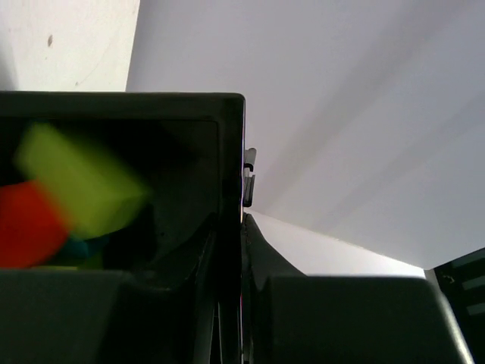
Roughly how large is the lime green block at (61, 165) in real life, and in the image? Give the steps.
Real size ≈ 5.8 cm
Edge pixels: (25, 133), (127, 224)
Apparent size = √((127 - 25)² + (224 - 133)²) = 137 px
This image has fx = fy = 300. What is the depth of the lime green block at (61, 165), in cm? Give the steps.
Distance from the camera = focal length · real size / apparent size = 300 · 5.8 / 137 = 12.7 cm
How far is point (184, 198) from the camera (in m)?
0.141
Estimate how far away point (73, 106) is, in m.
0.117
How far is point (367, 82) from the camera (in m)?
0.455
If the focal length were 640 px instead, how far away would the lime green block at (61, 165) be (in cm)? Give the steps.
Distance from the camera = focal length · real size / apparent size = 640 · 5.8 / 137 = 27.1 cm
